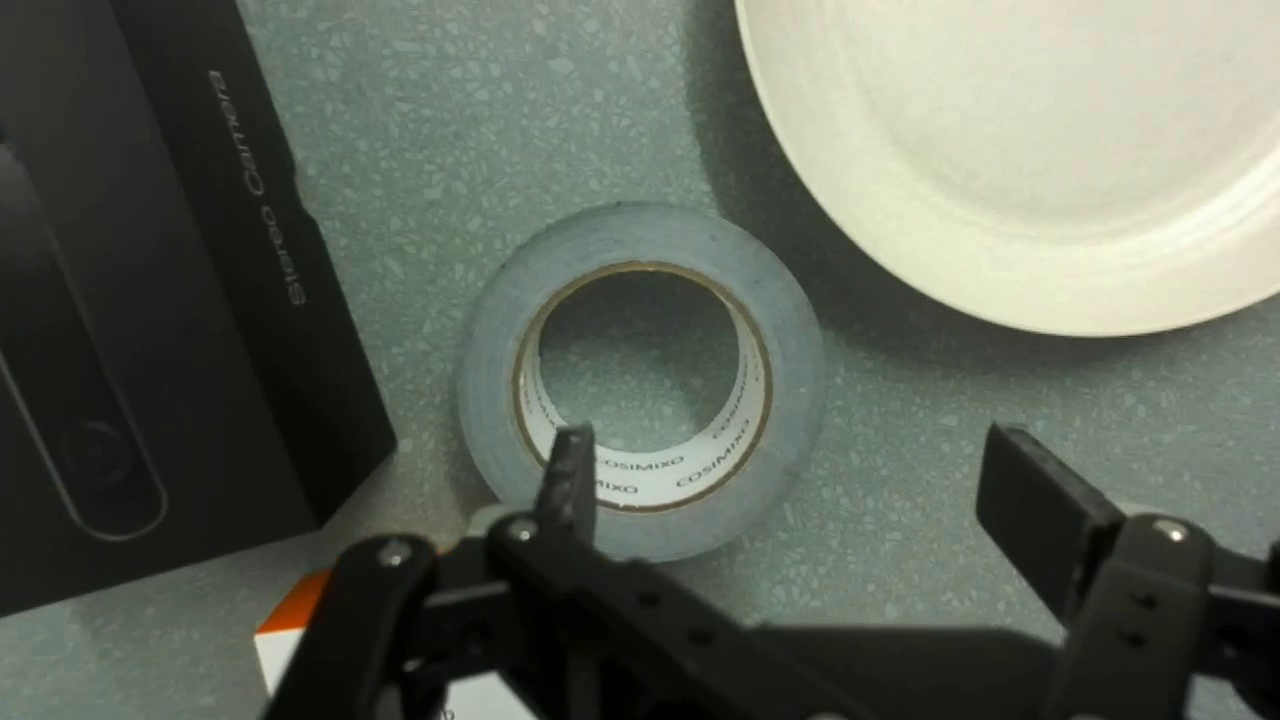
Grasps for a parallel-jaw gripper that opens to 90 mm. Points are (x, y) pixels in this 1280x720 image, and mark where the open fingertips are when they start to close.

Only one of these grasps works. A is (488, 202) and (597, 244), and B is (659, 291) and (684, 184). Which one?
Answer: B

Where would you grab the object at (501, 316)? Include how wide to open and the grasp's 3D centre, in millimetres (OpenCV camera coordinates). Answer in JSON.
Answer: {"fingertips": [[707, 353], [834, 338]], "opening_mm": 45, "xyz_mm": [45, -6, 258]}

